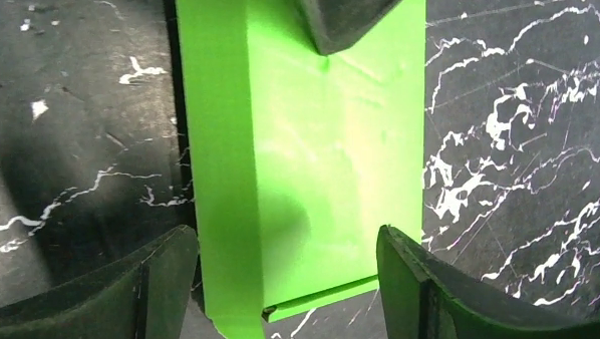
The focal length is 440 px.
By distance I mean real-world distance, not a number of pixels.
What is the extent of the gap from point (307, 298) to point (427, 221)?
0.10m

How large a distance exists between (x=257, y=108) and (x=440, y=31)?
12.3 cm

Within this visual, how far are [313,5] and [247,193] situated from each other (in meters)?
0.07

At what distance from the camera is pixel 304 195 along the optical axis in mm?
162

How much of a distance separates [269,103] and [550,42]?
20.9cm

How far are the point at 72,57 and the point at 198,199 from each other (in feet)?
0.20

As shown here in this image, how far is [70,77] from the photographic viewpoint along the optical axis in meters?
0.14

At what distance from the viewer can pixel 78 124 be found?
0.15 m

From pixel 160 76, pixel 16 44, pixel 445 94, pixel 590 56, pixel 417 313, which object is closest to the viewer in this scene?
pixel 417 313

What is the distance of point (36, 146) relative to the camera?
142 mm

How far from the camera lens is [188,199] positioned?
169mm

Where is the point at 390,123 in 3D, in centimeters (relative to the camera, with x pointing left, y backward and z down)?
(-3.8, -18.1, -1.9)

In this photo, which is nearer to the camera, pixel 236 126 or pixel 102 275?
pixel 102 275

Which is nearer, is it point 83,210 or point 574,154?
point 83,210

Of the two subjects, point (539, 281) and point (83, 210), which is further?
point (539, 281)

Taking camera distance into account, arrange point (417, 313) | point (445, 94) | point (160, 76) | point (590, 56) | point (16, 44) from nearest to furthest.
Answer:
1. point (417, 313)
2. point (16, 44)
3. point (160, 76)
4. point (445, 94)
5. point (590, 56)

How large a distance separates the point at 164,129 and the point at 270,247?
0.190 feet

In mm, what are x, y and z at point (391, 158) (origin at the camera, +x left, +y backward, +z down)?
(-39, -184, -4)

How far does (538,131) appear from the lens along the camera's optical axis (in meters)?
0.27

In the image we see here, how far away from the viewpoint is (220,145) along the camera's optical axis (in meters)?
0.15

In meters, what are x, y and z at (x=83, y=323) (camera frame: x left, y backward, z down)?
(0.036, -0.072, 0.026)

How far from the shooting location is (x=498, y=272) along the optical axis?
27.3 cm

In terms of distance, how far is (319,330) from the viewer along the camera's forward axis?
209 mm
